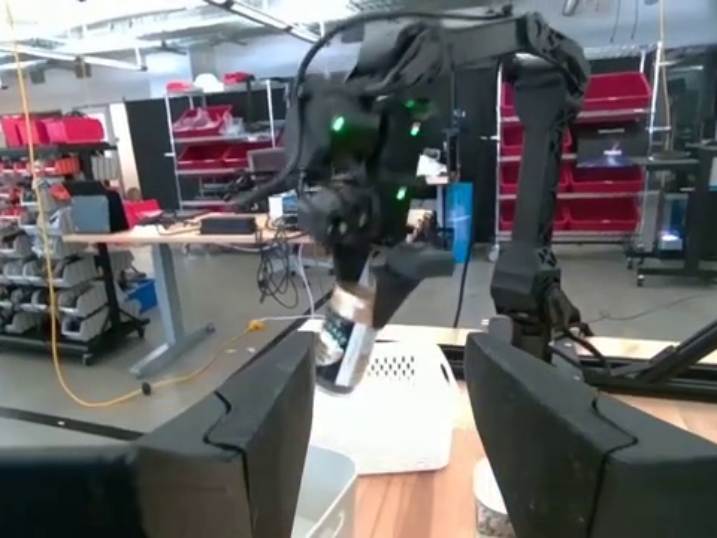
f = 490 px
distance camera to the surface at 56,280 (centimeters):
265.8
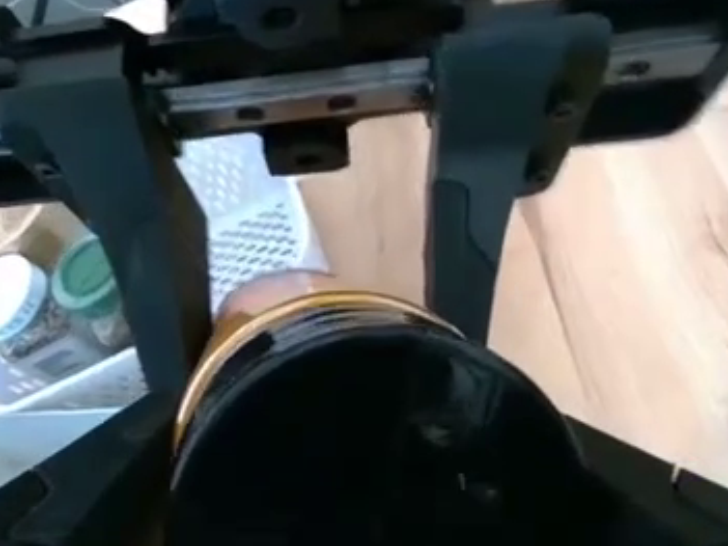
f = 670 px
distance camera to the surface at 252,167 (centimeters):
42.6
